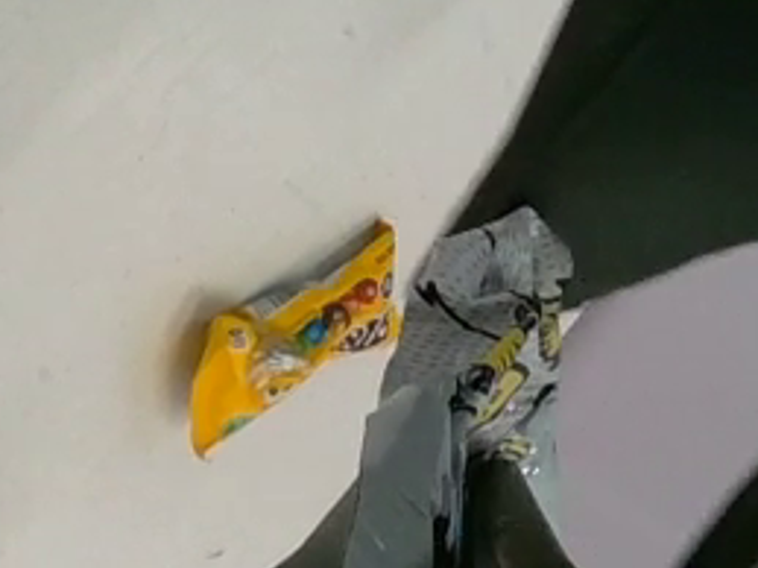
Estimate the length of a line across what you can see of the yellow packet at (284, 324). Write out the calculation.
True span ≈ 3.9 cm
Opposite edges: (266, 293), (312, 372)
Span in pixels = √((312 − 266)² + (372 − 293)²) = 91 px
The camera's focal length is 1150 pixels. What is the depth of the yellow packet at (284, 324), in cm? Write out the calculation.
Depth = focal length × true span / span in pixels = 1150 × 3.9 / 91 = 49.3 cm
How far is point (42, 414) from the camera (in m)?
0.408
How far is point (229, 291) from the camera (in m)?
0.458
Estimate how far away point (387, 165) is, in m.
0.502
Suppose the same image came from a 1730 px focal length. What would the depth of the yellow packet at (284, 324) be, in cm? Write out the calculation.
Depth = focal length × true span / span in pixels = 1730 × 3.9 / 91 = 74.1 cm
